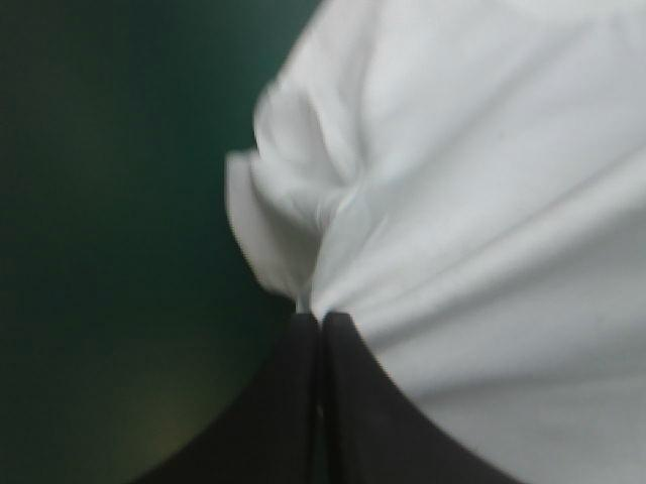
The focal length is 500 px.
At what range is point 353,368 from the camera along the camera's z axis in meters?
0.09

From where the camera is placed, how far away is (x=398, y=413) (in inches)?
2.99

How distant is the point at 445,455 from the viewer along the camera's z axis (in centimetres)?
6.4

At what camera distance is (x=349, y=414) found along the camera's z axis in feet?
0.25

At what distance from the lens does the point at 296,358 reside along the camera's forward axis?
0.09 meters

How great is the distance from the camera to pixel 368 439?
0.224 feet

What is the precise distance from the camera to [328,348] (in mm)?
99

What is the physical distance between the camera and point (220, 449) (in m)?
0.07

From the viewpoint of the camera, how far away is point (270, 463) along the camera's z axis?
0.203 feet
